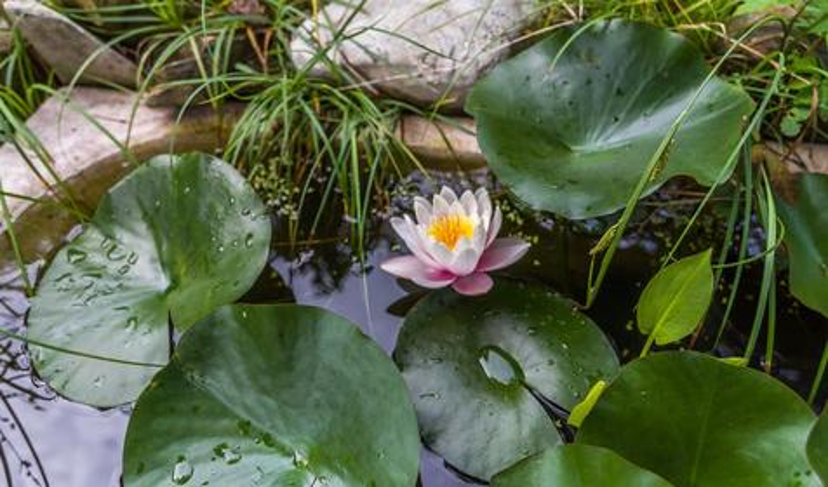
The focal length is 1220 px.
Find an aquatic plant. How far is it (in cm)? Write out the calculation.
Pixel: (454, 242)
Edges: (383, 263), (527, 244)
Apparent size = √((527 - 383)² + (263 - 244)²) = 145 px
Physical size ≈ 11.3 cm
Depth = focal length · physical size / apparent size = 1220 · 11.3 / 145 = 95.1 cm
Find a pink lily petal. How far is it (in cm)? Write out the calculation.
Pixel: (418, 272)
Edges: (380, 265), (453, 280)
Apparent size = √((453 - 380)² + (280 - 265)²) = 75 px
Physical size ≈ 5.8 cm
Depth = focal length · physical size / apparent size = 1220 · 5.8 / 75 = 94.3 cm
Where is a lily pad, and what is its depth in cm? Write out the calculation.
Pixel: (602, 117)
Edges: (480, 131), (748, 100)
Apparent size = √((748 - 480)² + (131 - 100)²) = 270 px
Physical size ≈ 21.6 cm
Depth = focal length · physical size / apparent size = 1220 · 21.6 / 270 = 97.6 cm
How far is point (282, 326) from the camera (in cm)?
86.7
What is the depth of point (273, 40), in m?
1.219
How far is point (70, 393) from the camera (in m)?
0.908
